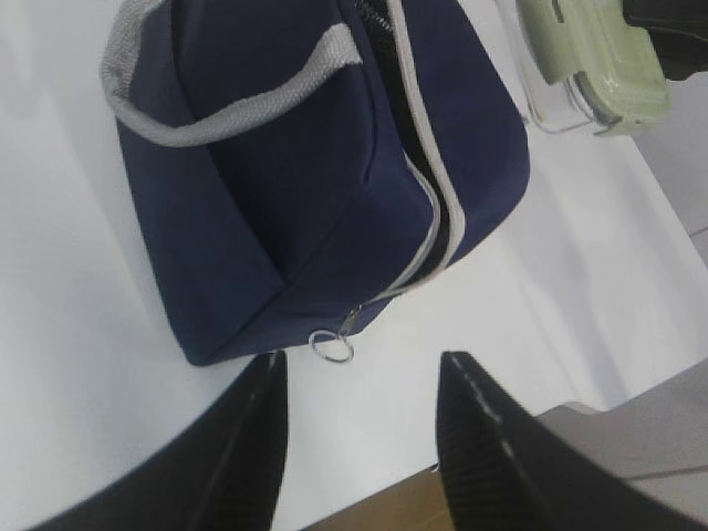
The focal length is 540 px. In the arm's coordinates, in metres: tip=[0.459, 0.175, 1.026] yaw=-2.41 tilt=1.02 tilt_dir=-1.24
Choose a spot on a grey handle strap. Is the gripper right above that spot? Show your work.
Grey handle strap: at (124, 52)
Going straight down, the gripper lands at: (145, 493)
Gap right in the image ≈ -0.065 m
Gap up in the image ≈ 0.242 m
Image right, in the arm's axes = (cos(yaw), sin(yaw)) = (cos(-2.41), sin(-2.41)) = (-0.744, -0.668)
Image up, in the arm's axes = (-sin(yaw), cos(yaw)) = (0.668, -0.744)
Move = gap right * image right + gap up * image up = -0.065 * (-0.744, -0.668) + 0.242 * (0.668, -0.744) = (0.210, -0.137) m
Goal = tip + move = (0.459, 0.175) + (0.210, -0.137) = (0.669, 0.038) m
Distance to move = sqrt(0.210^2 + (-0.137)^2) = 0.251 m
Lined up (within 0.02 m)? 0.251 >= 0.02, so no
